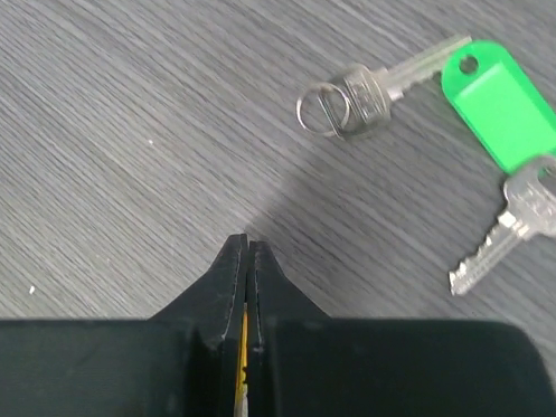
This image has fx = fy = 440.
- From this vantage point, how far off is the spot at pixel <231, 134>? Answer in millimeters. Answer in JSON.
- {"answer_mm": 159}
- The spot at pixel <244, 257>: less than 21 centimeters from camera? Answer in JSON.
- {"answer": true}
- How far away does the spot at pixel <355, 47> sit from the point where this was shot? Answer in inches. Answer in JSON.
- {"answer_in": 6.0}
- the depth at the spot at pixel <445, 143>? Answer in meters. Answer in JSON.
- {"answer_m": 0.149}
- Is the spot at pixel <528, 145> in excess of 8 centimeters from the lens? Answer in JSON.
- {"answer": true}
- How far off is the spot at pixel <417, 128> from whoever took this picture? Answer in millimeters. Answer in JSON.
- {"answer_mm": 150}
